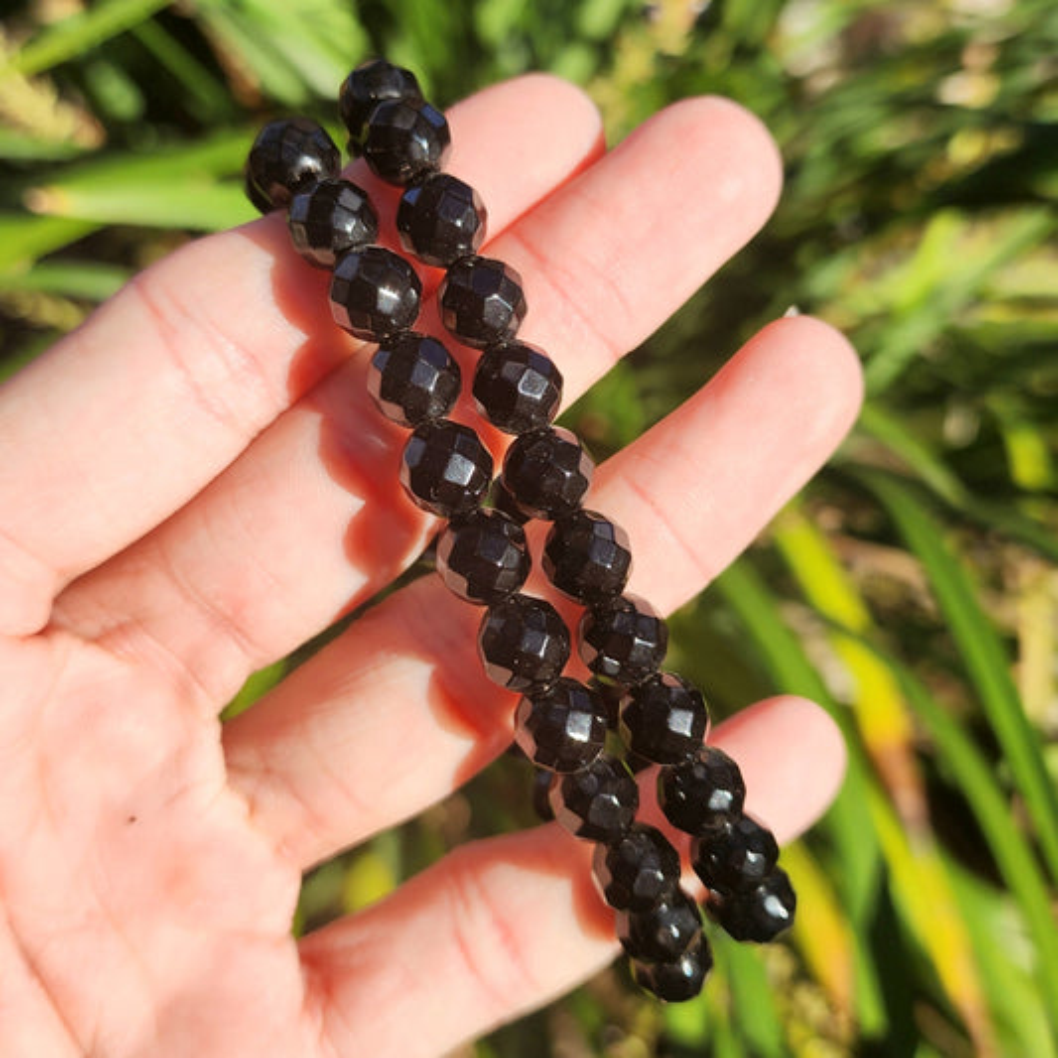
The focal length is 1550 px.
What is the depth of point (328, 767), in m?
0.137
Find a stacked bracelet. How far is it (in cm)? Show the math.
Position in the image: (501, 529)
Opposite edges: (342, 92), (699, 989)
Size in the image = √((699 - 342)² + (989 - 92)²) = 965 px
Actual size ≈ 8.3 cm
Distance = focal length × actual size / size in the image = 1550 × 8.3 / 965 = 13.3 cm
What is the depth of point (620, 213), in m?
0.141
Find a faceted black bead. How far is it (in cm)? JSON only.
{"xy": [445, 469], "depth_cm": 13.0}
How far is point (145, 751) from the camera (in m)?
0.133
